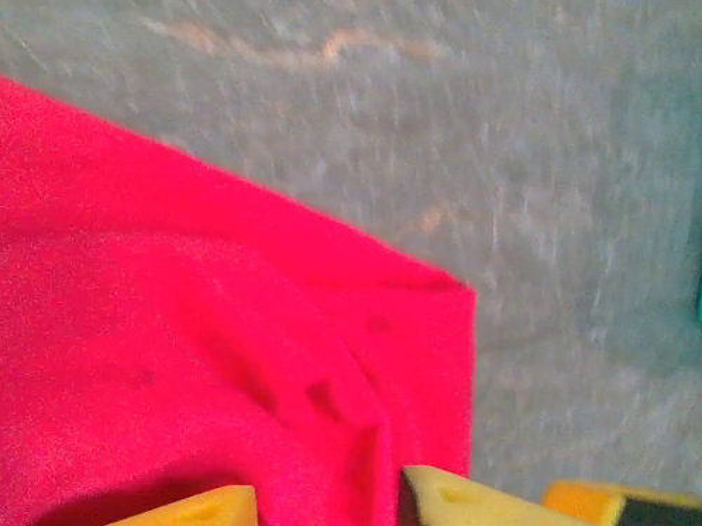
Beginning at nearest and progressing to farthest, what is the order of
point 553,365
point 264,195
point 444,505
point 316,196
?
point 444,505
point 264,195
point 316,196
point 553,365

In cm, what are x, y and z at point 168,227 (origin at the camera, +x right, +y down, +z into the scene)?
(-7.8, -1.5, 23.2)

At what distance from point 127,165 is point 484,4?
0.265m

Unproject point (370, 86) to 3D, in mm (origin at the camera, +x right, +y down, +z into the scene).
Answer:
(10, -97, 312)

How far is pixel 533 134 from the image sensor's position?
15.90 inches

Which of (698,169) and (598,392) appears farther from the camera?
(698,169)

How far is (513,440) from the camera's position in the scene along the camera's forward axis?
0.385 metres

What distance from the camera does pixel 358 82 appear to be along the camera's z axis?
30.7 centimetres

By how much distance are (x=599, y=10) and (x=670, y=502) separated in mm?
391

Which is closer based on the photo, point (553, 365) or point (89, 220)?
point (89, 220)

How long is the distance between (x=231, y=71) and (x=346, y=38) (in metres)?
0.074

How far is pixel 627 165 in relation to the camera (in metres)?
0.485

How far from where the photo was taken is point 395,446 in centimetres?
27.3

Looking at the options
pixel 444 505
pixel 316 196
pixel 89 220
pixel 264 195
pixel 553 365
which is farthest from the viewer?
pixel 553 365

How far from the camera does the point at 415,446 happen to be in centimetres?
28.7

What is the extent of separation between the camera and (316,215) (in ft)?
0.932

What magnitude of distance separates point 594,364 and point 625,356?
0.166 ft

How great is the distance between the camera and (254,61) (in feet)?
0.878

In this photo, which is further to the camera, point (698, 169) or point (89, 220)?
point (698, 169)

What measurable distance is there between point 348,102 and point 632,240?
0.313m

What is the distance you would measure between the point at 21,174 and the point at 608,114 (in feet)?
1.422

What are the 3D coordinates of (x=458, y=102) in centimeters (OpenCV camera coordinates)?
(6.7, -10.0, 35.7)

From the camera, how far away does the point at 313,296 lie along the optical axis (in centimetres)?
26.4
